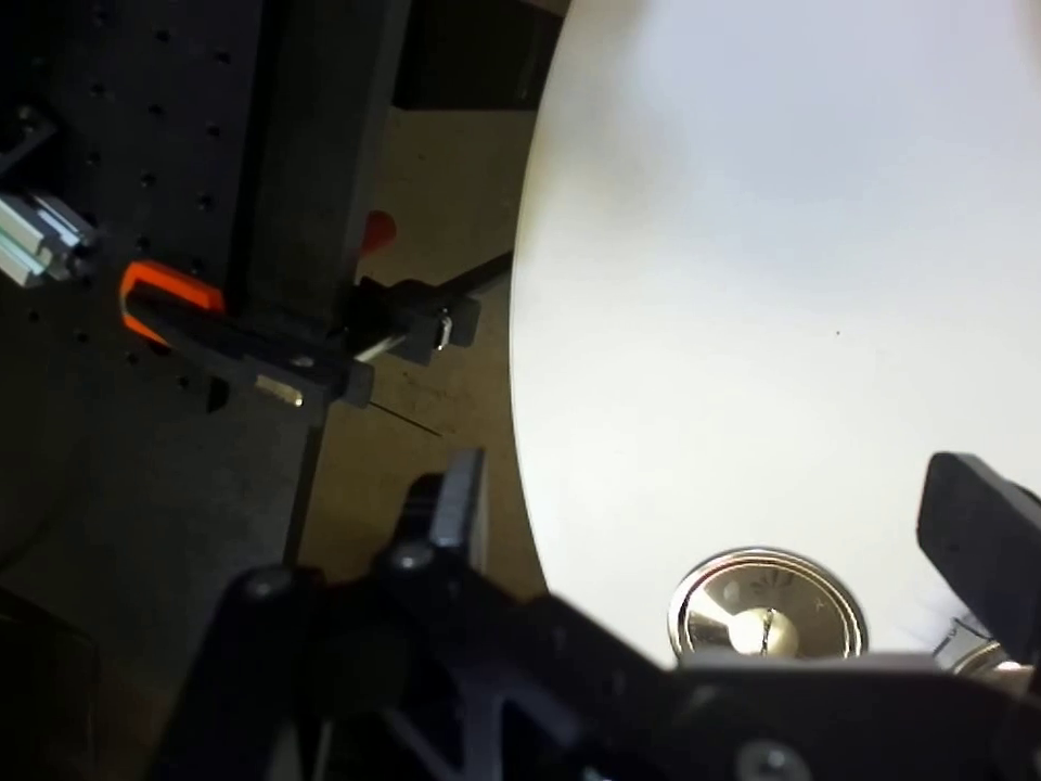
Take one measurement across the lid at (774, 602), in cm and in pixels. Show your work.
True size: about 9.5 cm
Edges: (671, 601), (857, 603)
Size in the image = sqrt((857 - 671)^2 + (603 - 601)^2) = 186 px
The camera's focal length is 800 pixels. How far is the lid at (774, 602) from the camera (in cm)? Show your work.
Distance = focal length * true size / size in the image = 800 * 9.5 / 186 = 40.9 cm
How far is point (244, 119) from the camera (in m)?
0.29
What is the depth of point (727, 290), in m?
0.37
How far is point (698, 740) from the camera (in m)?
0.07
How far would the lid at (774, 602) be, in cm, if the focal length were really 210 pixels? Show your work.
Distance = focal length * true size / size in the image = 210 * 9.5 / 186 = 10.7 cm
